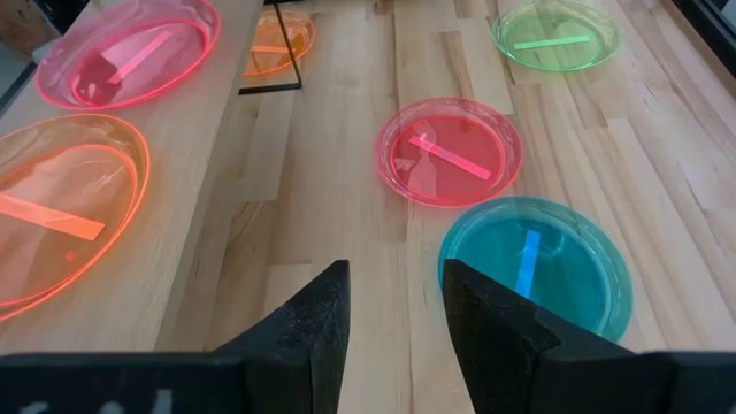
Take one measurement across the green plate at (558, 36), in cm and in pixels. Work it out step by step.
Physical size: about 16.5 cm
Edges: (493, 36), (619, 36)
Size in pixels = 619 - 493 = 126 px
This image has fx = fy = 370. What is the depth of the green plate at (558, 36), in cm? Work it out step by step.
Depth = focal length * physical size / size in pixels = 370 * 16.5 / 126 = 48.5 cm
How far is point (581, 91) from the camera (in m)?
0.452
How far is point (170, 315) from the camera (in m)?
0.203
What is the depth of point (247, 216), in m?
0.405
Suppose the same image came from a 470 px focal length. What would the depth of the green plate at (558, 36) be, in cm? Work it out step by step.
Depth = focal length * physical size / size in pixels = 470 * 16.5 / 126 = 61.5 cm
